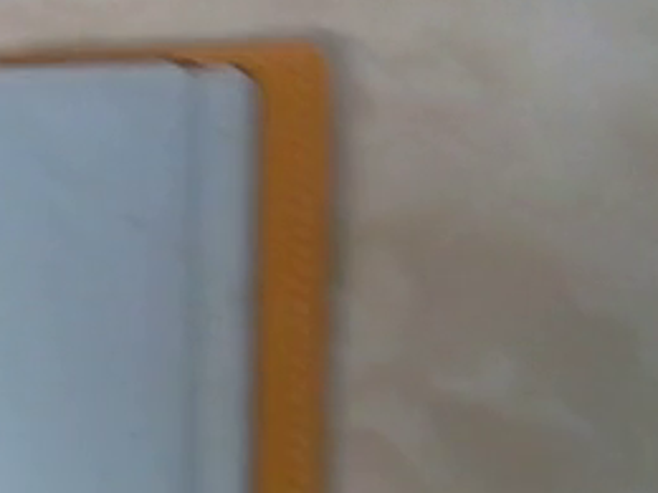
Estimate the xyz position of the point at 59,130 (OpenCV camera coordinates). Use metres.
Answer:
(-0.044, -0.019, 0.160)

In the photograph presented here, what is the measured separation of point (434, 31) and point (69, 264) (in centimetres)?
7.2

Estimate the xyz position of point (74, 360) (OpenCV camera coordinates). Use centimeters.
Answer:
(-4.0, 1.8, 15.4)

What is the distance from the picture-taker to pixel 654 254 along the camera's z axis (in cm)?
16.6

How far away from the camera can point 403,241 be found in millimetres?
167

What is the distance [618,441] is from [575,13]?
0.07 m

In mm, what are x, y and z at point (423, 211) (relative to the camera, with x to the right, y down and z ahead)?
(15, -6, 168)

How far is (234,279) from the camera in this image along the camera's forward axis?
0.16m

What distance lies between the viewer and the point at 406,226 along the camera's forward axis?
0.17 m

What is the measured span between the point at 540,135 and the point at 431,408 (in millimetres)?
48

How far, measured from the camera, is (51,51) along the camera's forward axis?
17.5 centimetres

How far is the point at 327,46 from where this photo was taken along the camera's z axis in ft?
0.57

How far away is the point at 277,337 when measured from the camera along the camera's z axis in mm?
160

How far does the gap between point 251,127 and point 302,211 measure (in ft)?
0.06

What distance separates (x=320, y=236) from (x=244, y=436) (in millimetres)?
34

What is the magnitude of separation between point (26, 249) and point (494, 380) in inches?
3.04

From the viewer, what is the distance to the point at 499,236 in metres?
0.17

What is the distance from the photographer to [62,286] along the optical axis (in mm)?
156
